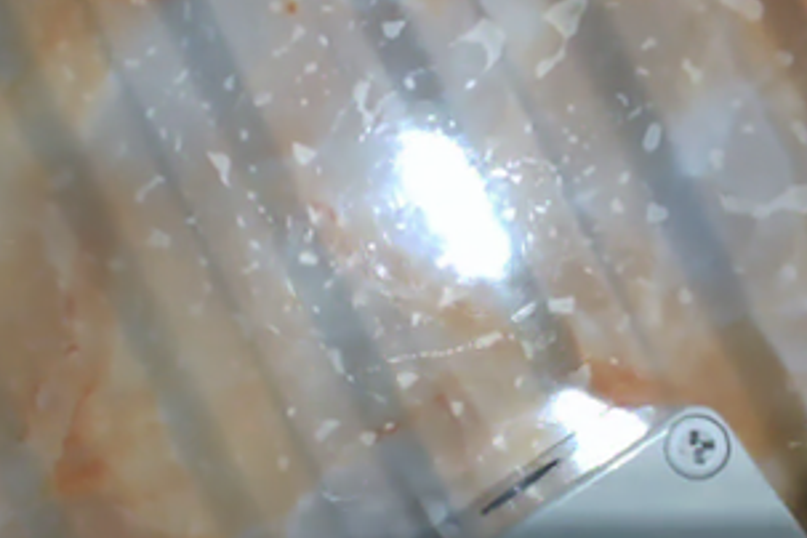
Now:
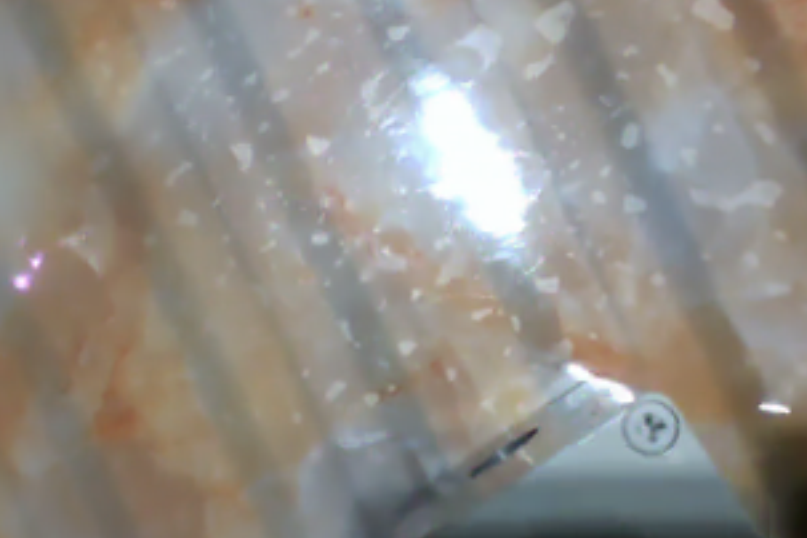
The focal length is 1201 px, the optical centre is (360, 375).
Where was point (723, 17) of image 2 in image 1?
[752, 6]
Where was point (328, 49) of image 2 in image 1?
[317, 47]
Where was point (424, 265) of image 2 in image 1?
[425, 285]
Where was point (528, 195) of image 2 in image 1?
[537, 206]
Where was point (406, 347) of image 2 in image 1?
[405, 379]
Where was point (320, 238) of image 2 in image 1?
[309, 258]
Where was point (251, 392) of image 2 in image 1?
[233, 433]
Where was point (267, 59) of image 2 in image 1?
[246, 62]
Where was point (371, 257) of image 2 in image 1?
[365, 277]
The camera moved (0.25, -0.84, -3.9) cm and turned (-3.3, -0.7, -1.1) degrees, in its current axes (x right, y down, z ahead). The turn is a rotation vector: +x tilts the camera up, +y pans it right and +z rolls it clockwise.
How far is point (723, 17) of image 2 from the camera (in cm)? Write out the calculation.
In image 1: (752, 6)
Lens distortion: small
With the camera's turn undone = (752, 6) rotated by (3.3, 0.7, 1.1) degrees = (784, -65)
Disparity in y = -65 - 17 = -82 px
Pixels from centre = -65 - 375 = -440 px
Depth = (focal length × move down - pixels from centre × move ahead) / disparity = (1201 × (-0.84) - (-440) × (-3.9)) / (-82) = (-1008.84 - 1716) / (-82) = -2724.84 / (-82) = 33.2 cm
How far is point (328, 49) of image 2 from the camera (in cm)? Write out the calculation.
In image 1: (317, 47)
Lens distortion: small
With the camera's turn undone = (317, 47) rotated by (3.3, 0.7, 1.1) degrees = (338, -29)
Disparity in y = -29 - 49 = -78 px
Pixels from centre = -29 - 375 = -404 px
Depth = (focal length × move down - pixels from centre × move ahead) / disparity = (1201 × (-0.84) - (-404) × (-3.9)) / (-78) = (-1008.84 - 1575.6) / (-78) = -2584.44 / (-78) = 33.1 cm
